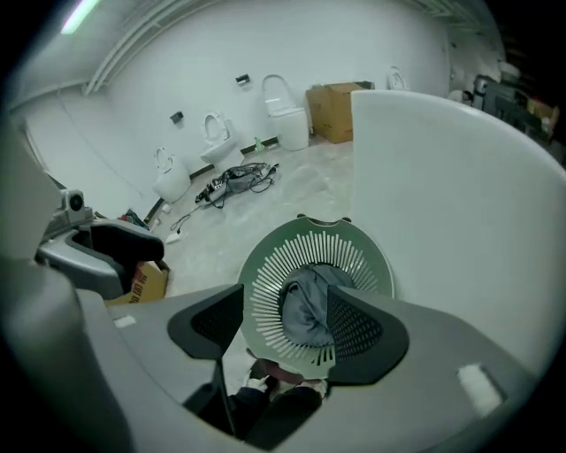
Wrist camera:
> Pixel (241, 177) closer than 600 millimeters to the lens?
no
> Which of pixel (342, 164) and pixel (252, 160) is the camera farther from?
pixel (252, 160)
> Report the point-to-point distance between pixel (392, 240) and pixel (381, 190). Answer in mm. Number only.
90
